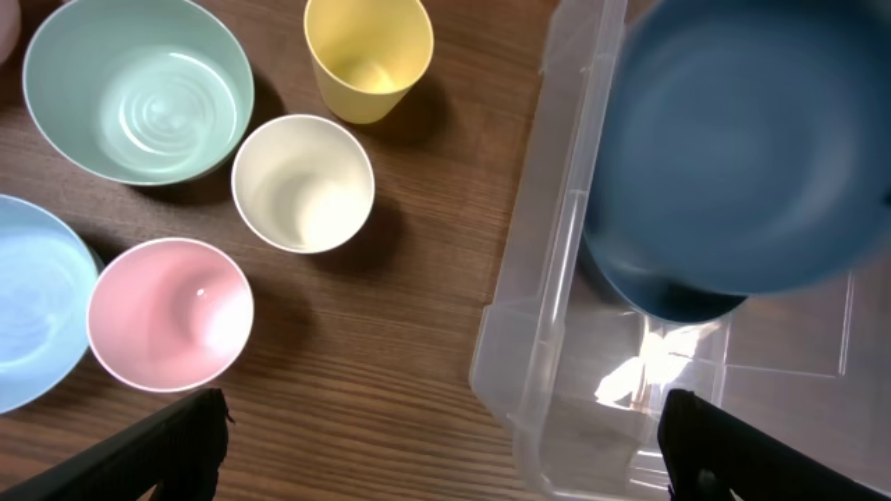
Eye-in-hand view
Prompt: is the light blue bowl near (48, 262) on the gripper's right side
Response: No

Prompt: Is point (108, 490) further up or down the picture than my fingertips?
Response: Down.

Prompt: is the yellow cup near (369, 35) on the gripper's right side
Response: No

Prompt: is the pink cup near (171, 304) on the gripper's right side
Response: No

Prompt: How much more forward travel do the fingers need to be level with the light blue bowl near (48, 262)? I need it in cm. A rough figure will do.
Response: 18 centimeters forward.

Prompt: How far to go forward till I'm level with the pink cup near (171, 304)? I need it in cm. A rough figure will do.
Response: About 18 centimeters.

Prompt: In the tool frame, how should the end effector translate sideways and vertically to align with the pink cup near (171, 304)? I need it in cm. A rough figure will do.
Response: 18 centimeters left, then 9 centimeters down.

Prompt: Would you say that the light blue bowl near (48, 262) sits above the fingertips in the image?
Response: Yes.

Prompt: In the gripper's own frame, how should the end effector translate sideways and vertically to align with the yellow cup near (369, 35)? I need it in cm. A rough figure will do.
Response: 6 centimeters left, then 7 centimeters up.

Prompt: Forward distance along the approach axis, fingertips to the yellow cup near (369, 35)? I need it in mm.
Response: 286 millimeters.

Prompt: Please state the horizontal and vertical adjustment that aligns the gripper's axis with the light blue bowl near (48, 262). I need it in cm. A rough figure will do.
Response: 25 centimeters left, then 6 centimeters down.

